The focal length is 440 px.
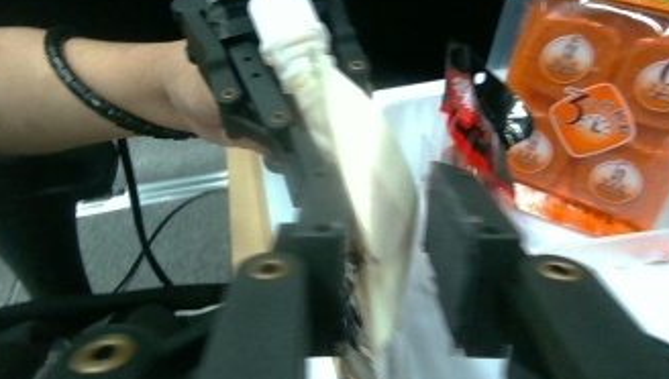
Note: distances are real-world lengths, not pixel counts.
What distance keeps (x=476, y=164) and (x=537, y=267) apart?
0.238m

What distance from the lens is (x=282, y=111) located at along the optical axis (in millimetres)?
158

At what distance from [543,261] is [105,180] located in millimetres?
441

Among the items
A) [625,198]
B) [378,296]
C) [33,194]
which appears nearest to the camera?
[378,296]

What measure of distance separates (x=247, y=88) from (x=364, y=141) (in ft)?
0.233

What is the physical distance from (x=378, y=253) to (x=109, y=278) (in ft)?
4.244

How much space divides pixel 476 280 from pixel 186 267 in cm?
124.9

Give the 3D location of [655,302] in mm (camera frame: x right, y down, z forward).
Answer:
(234, 83, 318)

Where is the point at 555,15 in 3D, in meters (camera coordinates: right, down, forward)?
(0.166, -0.131, 0.325)

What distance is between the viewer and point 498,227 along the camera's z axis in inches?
3.13

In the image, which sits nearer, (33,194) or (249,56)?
(249,56)

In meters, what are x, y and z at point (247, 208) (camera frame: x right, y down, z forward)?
(-0.085, 0.019, 0.442)

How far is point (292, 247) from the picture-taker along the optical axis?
81 millimetres

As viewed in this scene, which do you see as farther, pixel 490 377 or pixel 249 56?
pixel 490 377

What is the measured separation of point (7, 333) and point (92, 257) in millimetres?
1047

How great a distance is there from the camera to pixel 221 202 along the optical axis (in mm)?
1409

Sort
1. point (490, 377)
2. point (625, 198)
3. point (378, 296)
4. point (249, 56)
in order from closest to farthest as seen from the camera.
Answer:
point (378, 296) → point (249, 56) → point (490, 377) → point (625, 198)

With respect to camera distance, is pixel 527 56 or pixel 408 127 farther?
pixel 408 127

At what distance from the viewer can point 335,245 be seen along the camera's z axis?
3.11 inches

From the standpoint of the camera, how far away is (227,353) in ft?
0.186

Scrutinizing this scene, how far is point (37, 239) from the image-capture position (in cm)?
43.8

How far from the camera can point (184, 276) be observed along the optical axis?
121.6 centimetres

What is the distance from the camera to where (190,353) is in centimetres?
6.8
